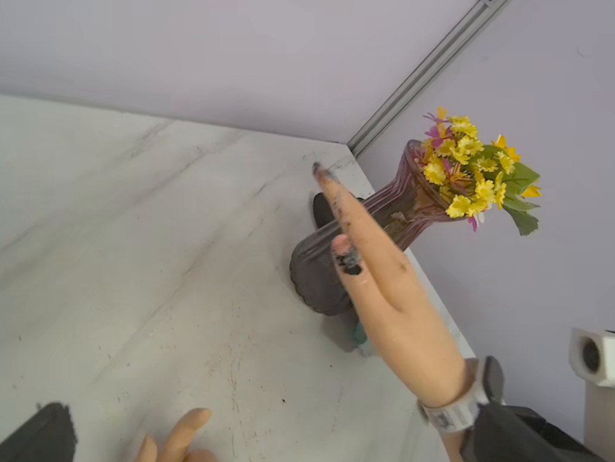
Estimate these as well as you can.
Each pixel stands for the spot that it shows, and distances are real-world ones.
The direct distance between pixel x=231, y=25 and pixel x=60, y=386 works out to 42.6cm.
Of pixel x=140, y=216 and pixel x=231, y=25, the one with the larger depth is pixel x=231, y=25.
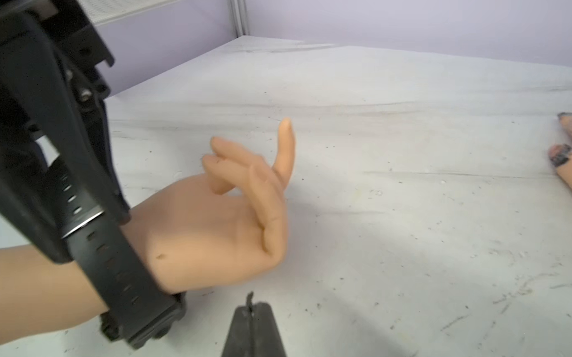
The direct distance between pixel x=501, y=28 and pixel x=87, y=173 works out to 54.4cm.
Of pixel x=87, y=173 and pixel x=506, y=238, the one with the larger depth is pixel x=506, y=238.
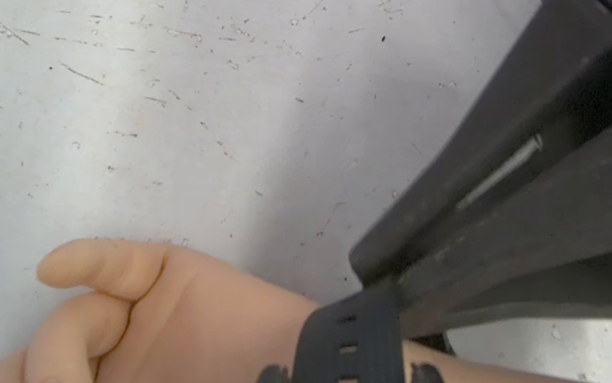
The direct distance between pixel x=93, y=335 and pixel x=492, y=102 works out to 11.9cm.
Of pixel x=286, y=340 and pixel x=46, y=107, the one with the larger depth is pixel x=46, y=107.
